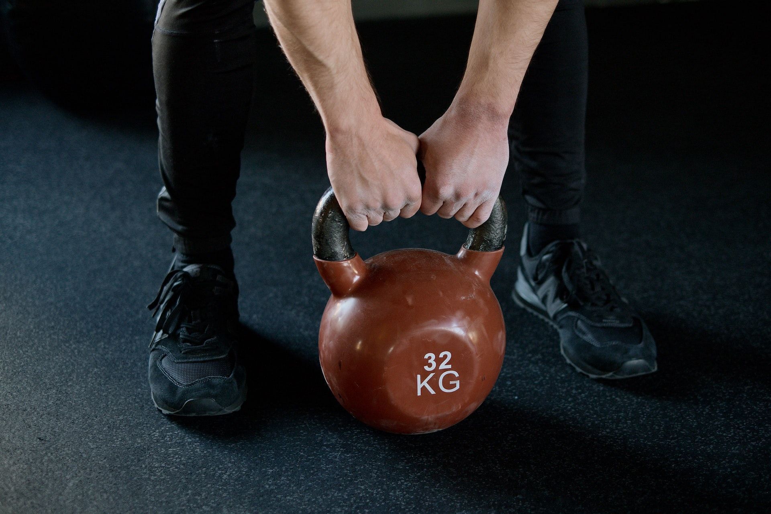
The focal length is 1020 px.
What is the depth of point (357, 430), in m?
1.110
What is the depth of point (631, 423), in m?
1.123
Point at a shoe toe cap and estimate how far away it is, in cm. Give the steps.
Position in the image: (609, 348)
Edge pixels: (561, 341), (655, 355)
Span in pixels = √((655 - 561)² + (355 - 341)²) = 95 px
True span ≈ 11.1 cm
Distance = focal length × true span / span in pixels = 1020 × 11.1 / 95 = 119.2 cm
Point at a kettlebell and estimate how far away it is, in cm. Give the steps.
Position in the image: (409, 324)
Edge pixels: (331, 188), (446, 426)
Span in pixels = √((446 - 331)² + (426 - 188)²) = 264 px
True span ≈ 26.9 cm
Distance = focal length × true span / span in pixels = 1020 × 26.9 / 264 = 103.9 cm
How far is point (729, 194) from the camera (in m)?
1.638
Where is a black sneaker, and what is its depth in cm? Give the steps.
Position in the image: (584, 311)
Edge pixels: (523, 235), (641, 374)
Span in pixels = √((641 - 523)² + (374 - 235)²) = 182 px
True span ≈ 22.2 cm
Distance = focal length × true span / span in pixels = 1020 × 22.2 / 182 = 124.4 cm
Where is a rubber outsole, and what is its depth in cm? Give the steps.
Position in the image: (573, 358)
Edge pixels: (511, 296), (647, 374)
Span in pixels = √((647 - 511)² + (374 - 296)²) = 157 px
True span ≈ 18.1 cm
Distance = focal length × true span / span in pixels = 1020 × 18.1 / 157 = 117.6 cm
